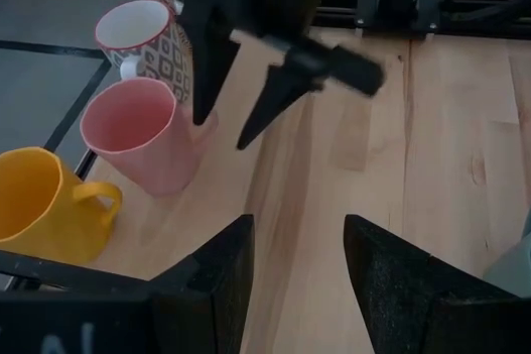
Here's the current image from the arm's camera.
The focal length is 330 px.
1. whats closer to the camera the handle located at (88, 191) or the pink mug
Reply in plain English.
The handle is closer to the camera.
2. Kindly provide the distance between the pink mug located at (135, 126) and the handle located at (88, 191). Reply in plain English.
They're about 9.3 cm apart.
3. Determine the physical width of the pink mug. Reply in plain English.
Probably around 11.8 cm.
